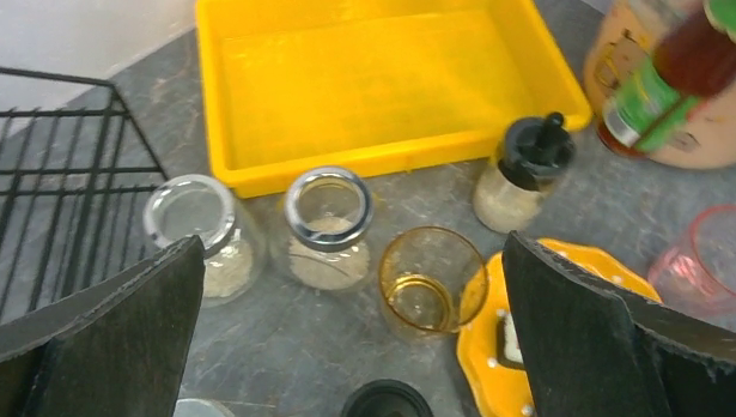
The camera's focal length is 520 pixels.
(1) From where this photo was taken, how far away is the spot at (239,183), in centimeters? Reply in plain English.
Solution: Relative to the camera, the spot at (239,183) sits at a depth of 45.5 cm.
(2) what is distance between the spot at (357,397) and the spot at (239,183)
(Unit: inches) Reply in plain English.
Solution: Measured in 3D, the distance from the spot at (357,397) to the spot at (239,183) is 8.5 in.
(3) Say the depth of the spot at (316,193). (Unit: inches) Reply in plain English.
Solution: The z-distance from the camera to the spot at (316,193) is 15.9 in.
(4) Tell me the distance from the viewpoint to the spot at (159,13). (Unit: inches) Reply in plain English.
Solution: The camera is separated from the spot at (159,13) by 22.6 in.
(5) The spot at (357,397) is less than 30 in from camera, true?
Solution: Yes
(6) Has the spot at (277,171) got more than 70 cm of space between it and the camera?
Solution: No
